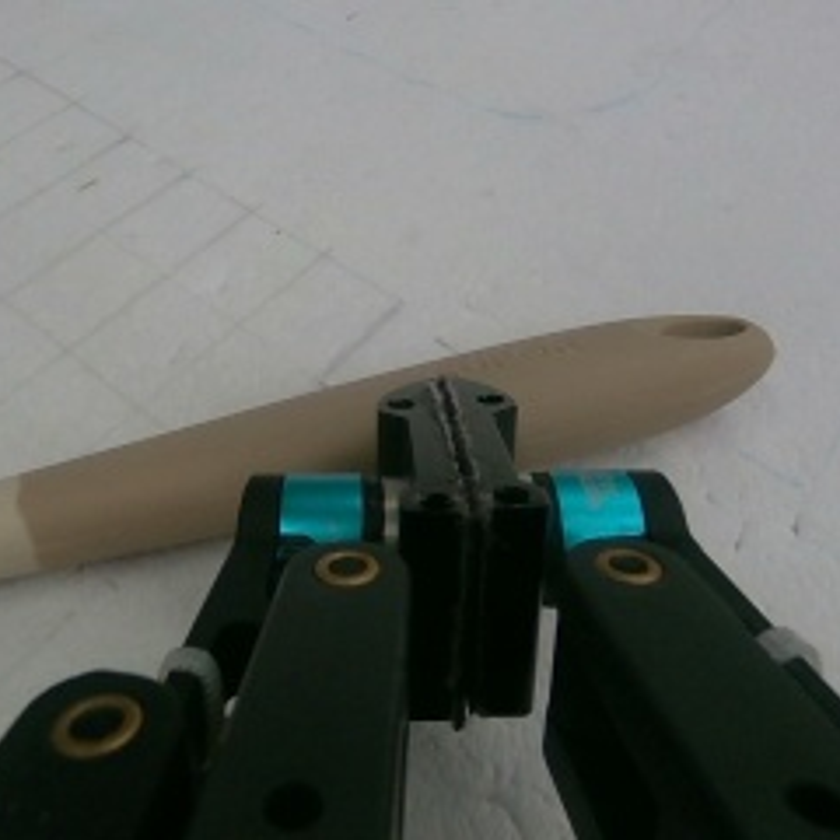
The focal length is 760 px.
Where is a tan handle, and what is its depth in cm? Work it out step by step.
Position in the image: (610, 383)
Endpoints: (180, 433), (202, 536)
Size in the image = sqrt((202 - 180)^2 + (536 - 433)^2) = 105 px
Actual size: about 1.4 cm
Distance from the camera = focal length * actual size / size in the image = 760 * 1.4 / 105 = 10.1 cm
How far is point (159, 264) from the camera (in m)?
0.149
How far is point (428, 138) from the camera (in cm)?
17.2
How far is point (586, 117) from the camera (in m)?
0.177
